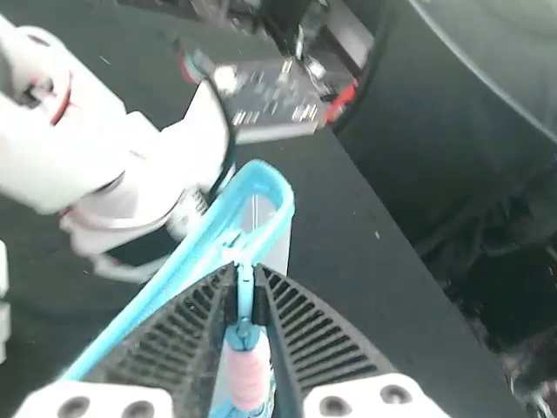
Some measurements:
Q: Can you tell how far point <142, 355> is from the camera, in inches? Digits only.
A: 3.4
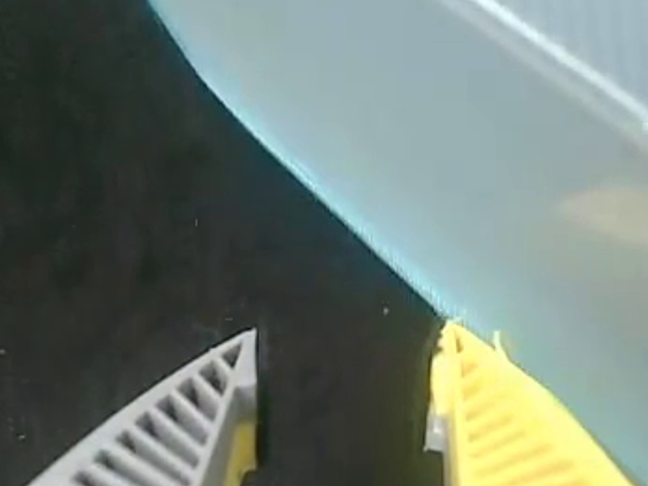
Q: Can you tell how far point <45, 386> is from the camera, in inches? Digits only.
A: 7.8
